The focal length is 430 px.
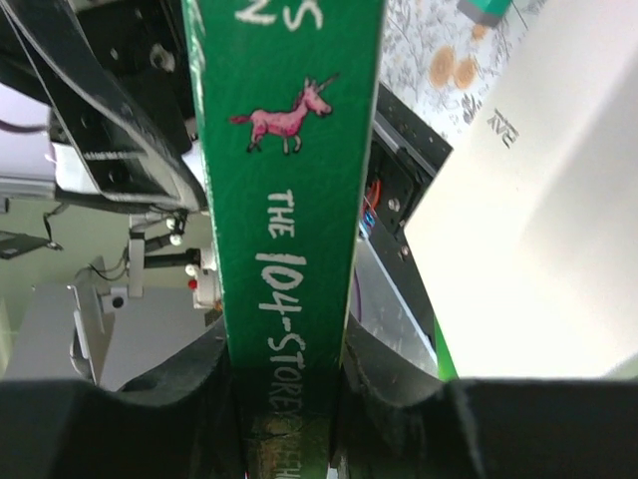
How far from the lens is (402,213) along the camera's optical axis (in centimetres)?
48.9

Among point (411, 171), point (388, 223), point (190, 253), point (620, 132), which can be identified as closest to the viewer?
point (620, 132)

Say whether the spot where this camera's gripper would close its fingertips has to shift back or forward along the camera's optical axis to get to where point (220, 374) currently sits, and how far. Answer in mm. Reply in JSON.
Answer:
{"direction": "back", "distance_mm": 57}

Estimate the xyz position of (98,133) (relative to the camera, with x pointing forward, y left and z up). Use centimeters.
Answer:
(20.7, 11.0, 5.3)

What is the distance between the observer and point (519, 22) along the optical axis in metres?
0.358

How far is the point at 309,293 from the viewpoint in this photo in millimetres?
85

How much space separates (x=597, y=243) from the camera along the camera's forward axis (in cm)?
26.5

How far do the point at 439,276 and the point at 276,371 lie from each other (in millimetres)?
328

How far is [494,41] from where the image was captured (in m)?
0.383

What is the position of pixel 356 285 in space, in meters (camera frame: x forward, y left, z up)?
(0.589, -0.049, -0.063)

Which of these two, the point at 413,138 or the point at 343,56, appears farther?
the point at 413,138

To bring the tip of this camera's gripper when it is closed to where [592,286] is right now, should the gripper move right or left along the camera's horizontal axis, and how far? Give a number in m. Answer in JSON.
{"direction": "right", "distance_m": 0.171}

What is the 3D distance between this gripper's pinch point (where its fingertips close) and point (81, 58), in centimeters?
14.4

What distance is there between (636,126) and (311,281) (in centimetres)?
26.0

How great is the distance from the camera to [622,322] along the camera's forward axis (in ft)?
0.794

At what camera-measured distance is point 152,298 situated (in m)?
2.616

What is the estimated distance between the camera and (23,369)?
205.1 cm

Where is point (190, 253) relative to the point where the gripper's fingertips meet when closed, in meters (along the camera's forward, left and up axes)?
(1.377, 0.452, -0.032)

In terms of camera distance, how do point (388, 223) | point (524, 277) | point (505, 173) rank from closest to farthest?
point (524, 277) < point (505, 173) < point (388, 223)

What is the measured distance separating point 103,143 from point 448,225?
0.300m

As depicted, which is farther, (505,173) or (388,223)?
(388,223)

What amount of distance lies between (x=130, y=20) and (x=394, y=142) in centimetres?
36.4

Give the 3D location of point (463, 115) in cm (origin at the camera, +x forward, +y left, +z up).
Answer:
(41.6, -13.5, 11.7)

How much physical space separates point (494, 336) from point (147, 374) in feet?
0.980

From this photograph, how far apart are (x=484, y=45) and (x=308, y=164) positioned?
1.277 feet

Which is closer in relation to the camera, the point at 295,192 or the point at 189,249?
the point at 295,192

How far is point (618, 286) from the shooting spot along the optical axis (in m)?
0.248
